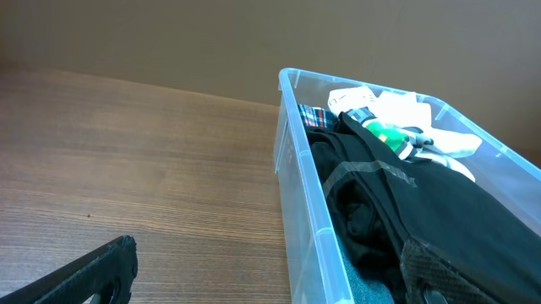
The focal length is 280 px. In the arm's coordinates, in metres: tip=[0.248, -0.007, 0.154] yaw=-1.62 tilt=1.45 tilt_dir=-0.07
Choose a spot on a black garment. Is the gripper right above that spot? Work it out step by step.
Black garment: at (397, 199)
Going straight down, the gripper lands: below the picture
Gap right in the picture: about 0.102 m
Gap up in the picture: about 0.086 m
Picture right, in the arm's axes = (cos(yaw), sin(yaw)) = (cos(-1.62), sin(-1.62)) = (-0.049, -0.999)
Picture up, in the arm's axes = (-sin(yaw), cos(yaw)) = (0.999, -0.049)
Move = gap right * picture right + gap up * picture up = 0.102 * (-0.049, -0.999) + 0.086 * (0.999, -0.049) = (0.081, -0.106) m
Goal = tip + move = (0.248, -0.007) + (0.081, -0.106) = (0.329, -0.113) m
Distance to move = sqrt(0.081^2 + (-0.106)^2) = 0.133 m
Lined up (within 0.02 m)? 0.133 >= 0.02, so no
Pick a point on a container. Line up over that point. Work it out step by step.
Container: at (508, 176)
Going straight down, the gripper lands: below the picture
Gap right in the picture: about 0.292 m
Gap up in the picture: about 0.188 m
Picture right, in the arm's axes = (cos(yaw), sin(yaw)) = (cos(-1.62), sin(-1.62)) = (-0.049, -0.999)
Picture up, in the arm's axes = (-sin(yaw), cos(yaw)) = (0.999, -0.049)
Move = gap right * picture right + gap up * picture up = 0.292 * (-0.049, -0.999) + 0.188 * (0.999, -0.049) = (0.174, -0.301) m
Goal = tip + move = (0.248, -0.007) + (0.174, -0.301) = (0.422, -0.308) m
Distance to move = sqrt(0.174^2 + (-0.301)^2) = 0.348 m
Lined up before the move (within 0.02 m)? 0.348 >= 0.02, so no
